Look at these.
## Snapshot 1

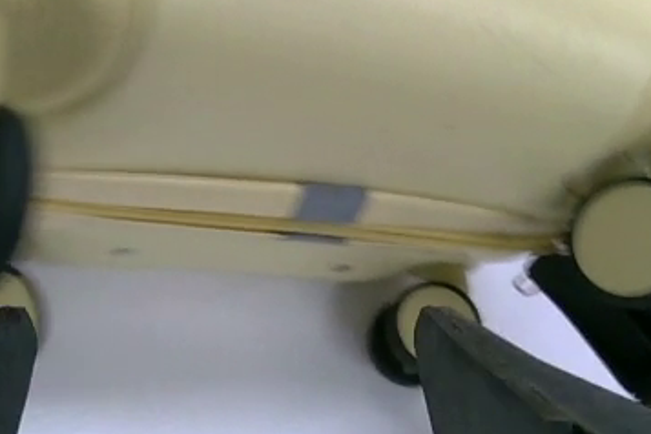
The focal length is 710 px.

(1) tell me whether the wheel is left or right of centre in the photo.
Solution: right
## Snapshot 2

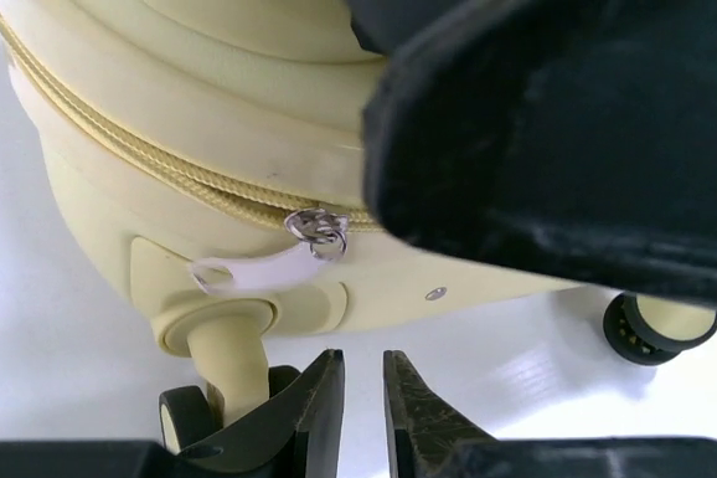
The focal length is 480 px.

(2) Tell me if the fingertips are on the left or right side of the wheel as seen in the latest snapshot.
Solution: left
